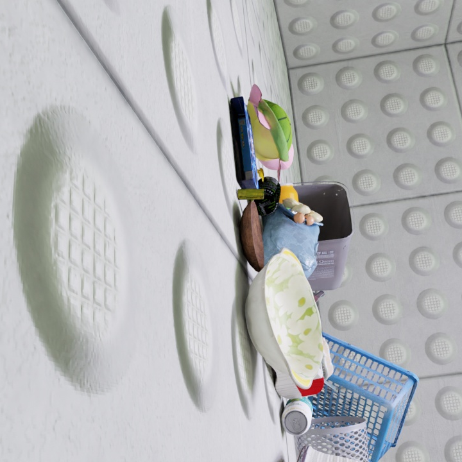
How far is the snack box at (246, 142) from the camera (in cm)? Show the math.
Edge pixels: (235, 97), (249, 189)
Real size ~ 15.9 cm
Size in pixels = sqrt((249 - 235)**2 + (189 - 97)**2) = 93 px
Focal length ~ 590 px
Depth = focal length * real size / size in pixels = 590 * 15.9 / 93 = 100.9 cm
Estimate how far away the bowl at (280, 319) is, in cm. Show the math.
Edge pixels: (266, 262), (306, 389)
Real size ~ 19.9 cm
Size in pixels = sqrt((306 - 266)**2 + (389 - 262)**2) = 133 px
Depth = focal length * real size / size in pixels = 590 * 19.9 / 133 = 88.3 cm
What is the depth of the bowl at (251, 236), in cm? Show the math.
Edge pixels: (251, 201), (255, 271)
Real size ~ 10.8 cm
Size in pixels = sqrt((255 - 251)**2 + (271 - 201)**2) = 70 px
Depth = focal length * real size / size in pixels = 590 * 10.8 / 70 = 91.0 cm
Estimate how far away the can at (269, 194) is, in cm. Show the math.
Edge pixels: (269, 176), (263, 216)
Real size ~ 7.6 cm
Size in pixels = sqrt((269 - 263)**2 + (216 - 176)**2) = 40 px
Depth = focal length * real size / size in pixels = 590 * 7.6 / 40 = 112.1 cm
